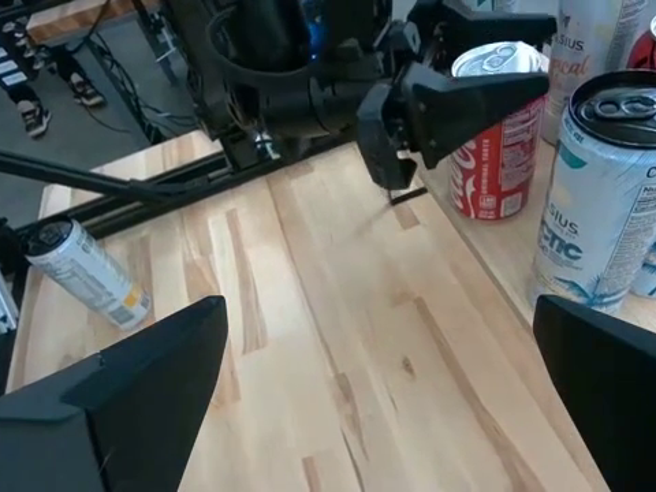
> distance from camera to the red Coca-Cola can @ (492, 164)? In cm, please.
Roughly 30.3 centimeters from the viewpoint.
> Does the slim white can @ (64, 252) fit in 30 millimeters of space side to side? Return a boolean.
false
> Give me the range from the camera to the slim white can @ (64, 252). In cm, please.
44.0 centimeters or so.
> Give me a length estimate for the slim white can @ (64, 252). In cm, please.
15.3 centimeters end to end.
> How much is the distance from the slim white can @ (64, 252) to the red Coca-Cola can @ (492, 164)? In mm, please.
Roughly 409 millimeters.
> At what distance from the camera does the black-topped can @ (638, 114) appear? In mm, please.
It's 184 millimeters away.
